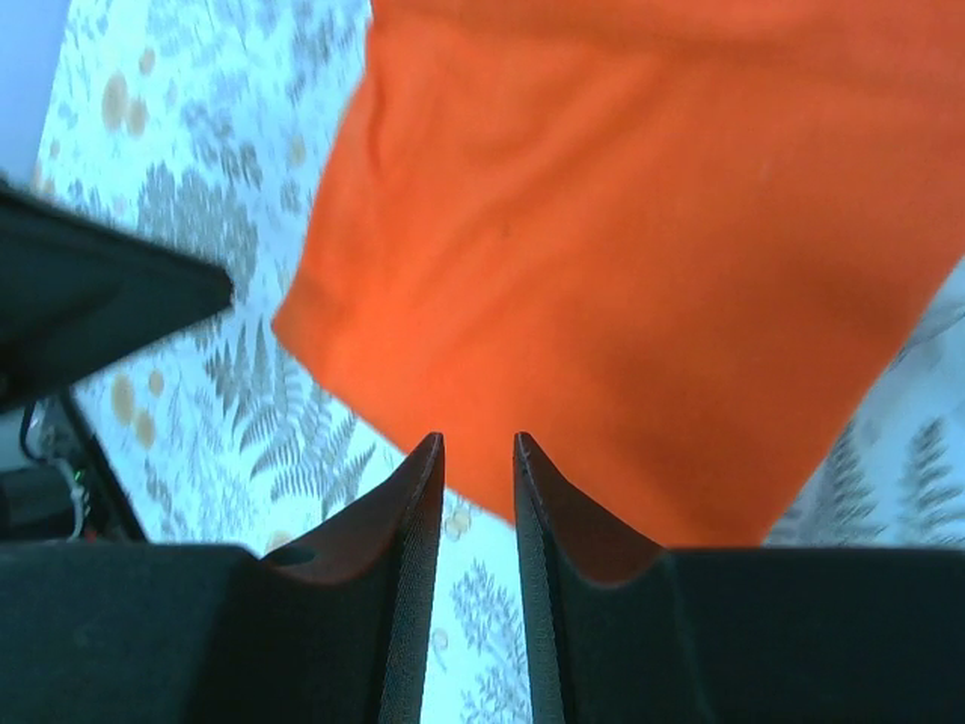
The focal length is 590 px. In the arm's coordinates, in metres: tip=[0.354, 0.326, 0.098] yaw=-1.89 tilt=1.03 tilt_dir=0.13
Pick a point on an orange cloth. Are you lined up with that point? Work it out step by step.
Orange cloth: pixel (638, 233)
Spot straight below the gripper: (590, 427)
Offset right in the image ~ 0.018 m
Offset up in the image ~ 0.062 m
Image right, in the arm's axes = (cos(yaw), sin(yaw)) = (cos(-1.89), sin(-1.89)) = (-0.314, -0.949)
Image up, in the arm's axes = (-sin(yaw), cos(yaw)) = (0.949, -0.314)
Move = offset right * image right + offset up * image up = 0.018 * (-0.314, -0.949) + 0.062 * (0.949, -0.314) = (0.053, -0.037) m
New position = tip + move = (0.354, 0.326) + (0.053, -0.037) = (0.407, 0.289) m
Distance to move = sqrt(0.053**2 + (-0.037)**2) = 0.065 m
Lined up (within 0.02 m)? 0.065 >= 0.02, so no
